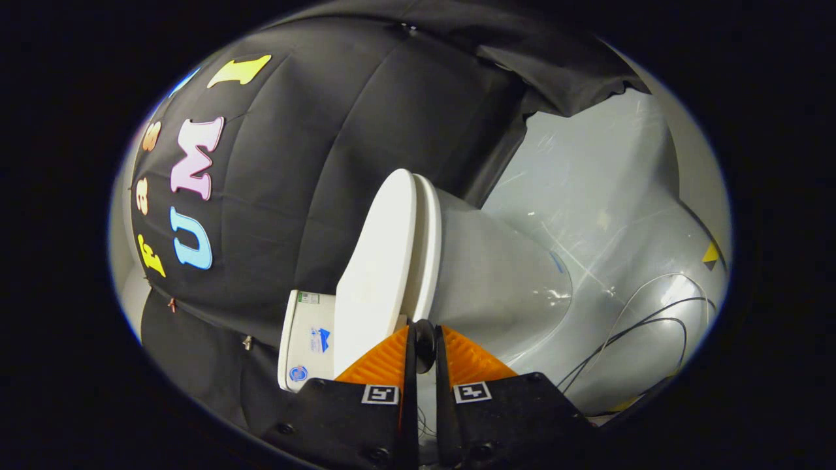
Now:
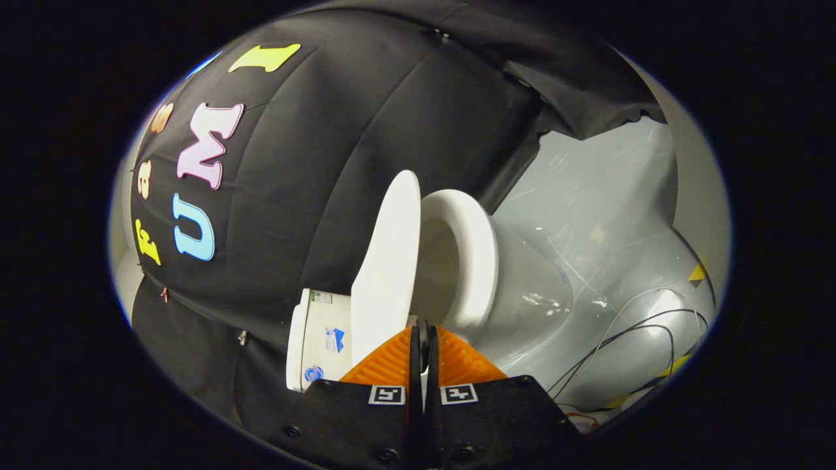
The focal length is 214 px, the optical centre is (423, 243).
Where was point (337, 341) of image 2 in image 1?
[322, 341]
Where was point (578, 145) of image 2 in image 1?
[565, 122]
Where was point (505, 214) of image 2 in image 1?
[494, 202]
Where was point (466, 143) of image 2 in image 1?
[446, 131]
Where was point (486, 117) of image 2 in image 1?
[465, 103]
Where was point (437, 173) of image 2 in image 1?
[418, 166]
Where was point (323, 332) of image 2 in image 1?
[309, 332]
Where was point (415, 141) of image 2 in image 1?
[392, 134]
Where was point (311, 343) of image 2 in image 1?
[296, 343]
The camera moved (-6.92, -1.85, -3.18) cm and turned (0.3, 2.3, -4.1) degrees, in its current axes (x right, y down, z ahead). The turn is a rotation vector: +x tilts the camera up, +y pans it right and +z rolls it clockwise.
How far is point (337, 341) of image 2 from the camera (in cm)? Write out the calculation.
In image 1: (322, 341)
Lens distortion: too large to triangulate
Depth by eye ~ 45.5 cm
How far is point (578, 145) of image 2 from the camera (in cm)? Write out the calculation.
In image 1: (565, 122)
Lens distortion: too large to triangulate
Depth by eye ~ 53.5 cm
